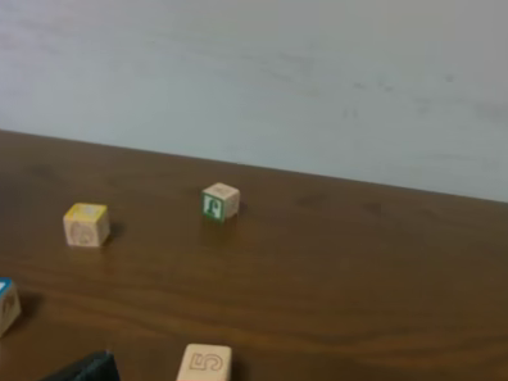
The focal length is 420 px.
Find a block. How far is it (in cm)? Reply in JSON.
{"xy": [204, 376], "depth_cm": 25.5}
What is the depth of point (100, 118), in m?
0.61
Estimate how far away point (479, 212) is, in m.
0.60
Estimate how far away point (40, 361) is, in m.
0.28
